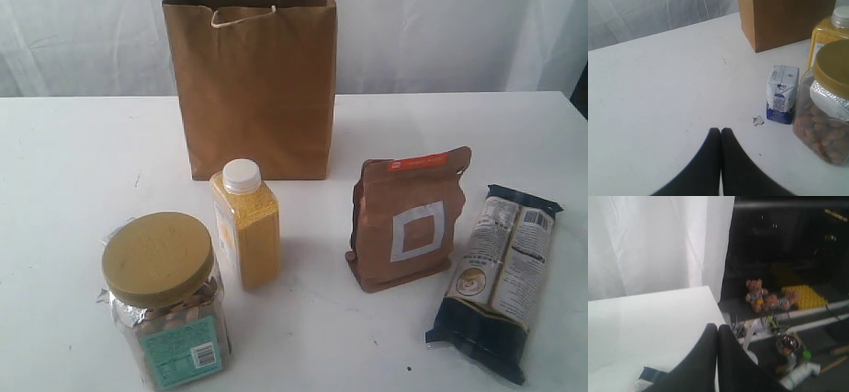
The photo places the brown paper bag at <779, 22> at a depth of 0.46 m.
In the real scene, the brown paper bag at <779, 22> and the white bench at <661, 81> are separated by 0.32 m, point to point.
The distance from the camera to the small white-blue carton at <782, 95> is 0.32 m.
Between the white bench at <661, 81> and the yellow white-capped bottle at <826, 36>, the one that comes first in depth is the yellow white-capped bottle.
Of the small torn scrap at <758, 120> and the point at <621, 26>, the one nearer the lens is the small torn scrap at <758, 120>.
The camera sees the point at <609, 95> at a depth of 0.51 m.
Measured from the camera, the point at <686, 39> is 0.66 m away.
By my estimate, the point at <808, 96> is 0.27 m from the camera.
